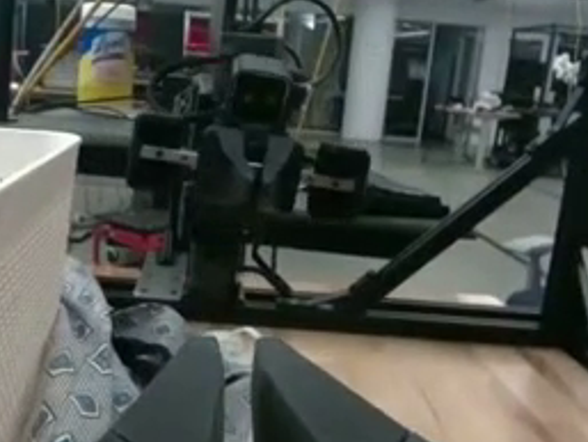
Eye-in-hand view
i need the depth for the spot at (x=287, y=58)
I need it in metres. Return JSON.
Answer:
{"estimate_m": 0.587}
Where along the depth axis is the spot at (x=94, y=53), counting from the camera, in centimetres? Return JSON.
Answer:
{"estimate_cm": 137.1}
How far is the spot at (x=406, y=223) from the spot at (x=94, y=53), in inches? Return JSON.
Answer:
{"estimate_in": 28.1}
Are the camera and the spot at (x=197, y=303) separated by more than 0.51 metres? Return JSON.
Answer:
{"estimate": true}
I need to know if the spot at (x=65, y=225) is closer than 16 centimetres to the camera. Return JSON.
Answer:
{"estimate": false}
